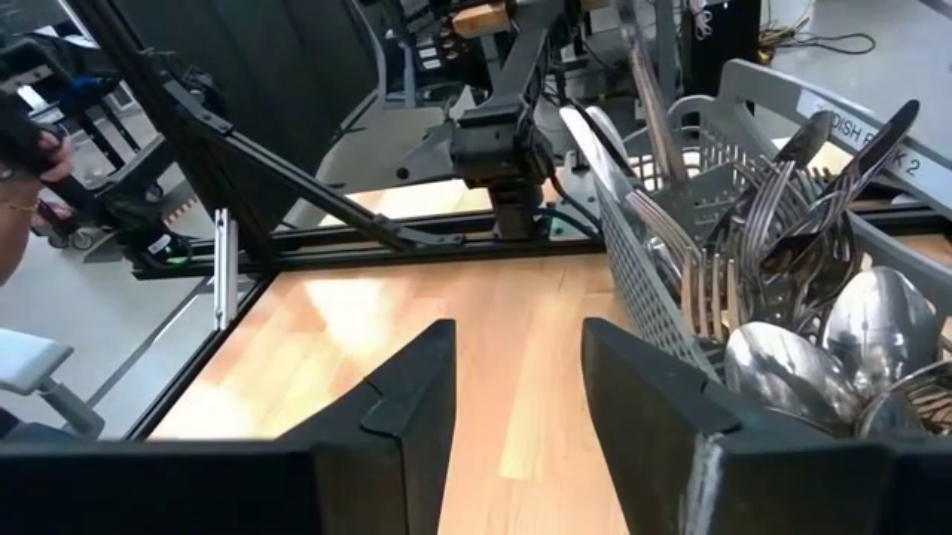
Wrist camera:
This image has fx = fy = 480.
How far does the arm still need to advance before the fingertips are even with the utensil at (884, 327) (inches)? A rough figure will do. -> 2 in
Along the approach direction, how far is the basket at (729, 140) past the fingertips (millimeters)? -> 244 mm
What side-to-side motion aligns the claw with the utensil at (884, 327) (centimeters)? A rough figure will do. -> 13 cm to the right
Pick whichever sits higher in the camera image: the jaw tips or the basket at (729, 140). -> The basket at (729, 140)
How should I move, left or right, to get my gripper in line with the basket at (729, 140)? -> Right
